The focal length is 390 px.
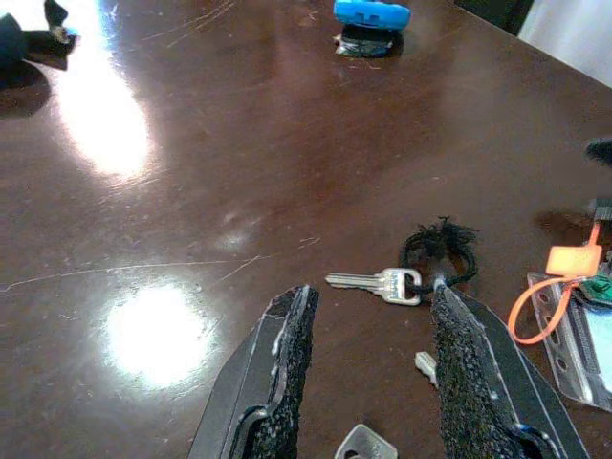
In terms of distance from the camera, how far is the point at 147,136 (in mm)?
263

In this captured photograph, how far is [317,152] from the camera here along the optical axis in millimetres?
259

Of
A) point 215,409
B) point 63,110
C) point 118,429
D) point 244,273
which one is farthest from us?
point 63,110

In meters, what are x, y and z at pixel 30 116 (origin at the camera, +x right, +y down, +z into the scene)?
(-0.195, -0.078, 0.272)

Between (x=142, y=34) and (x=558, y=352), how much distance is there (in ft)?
1.280

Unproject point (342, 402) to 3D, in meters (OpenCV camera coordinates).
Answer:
(0.014, 0.073, 0.163)

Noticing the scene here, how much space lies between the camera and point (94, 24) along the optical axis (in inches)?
14.00

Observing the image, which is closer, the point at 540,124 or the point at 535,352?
the point at 535,352

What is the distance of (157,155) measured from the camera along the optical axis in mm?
252

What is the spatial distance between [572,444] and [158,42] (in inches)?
15.17

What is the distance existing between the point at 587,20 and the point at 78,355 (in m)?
1.230

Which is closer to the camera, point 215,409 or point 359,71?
point 215,409

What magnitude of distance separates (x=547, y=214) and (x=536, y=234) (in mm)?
19

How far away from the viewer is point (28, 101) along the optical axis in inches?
11.11

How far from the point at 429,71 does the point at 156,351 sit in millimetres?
297

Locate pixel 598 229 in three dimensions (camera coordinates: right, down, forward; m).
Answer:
(0.159, 0.001, 0.214)

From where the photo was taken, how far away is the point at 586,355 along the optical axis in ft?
0.566

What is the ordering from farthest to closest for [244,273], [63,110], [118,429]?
[63,110] → [244,273] → [118,429]

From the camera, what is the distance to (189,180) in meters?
0.239

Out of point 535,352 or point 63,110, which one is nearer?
point 535,352

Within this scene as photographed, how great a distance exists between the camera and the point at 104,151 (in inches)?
9.90

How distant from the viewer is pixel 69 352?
17.1 centimetres

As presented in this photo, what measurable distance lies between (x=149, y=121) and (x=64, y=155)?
0.190 feet
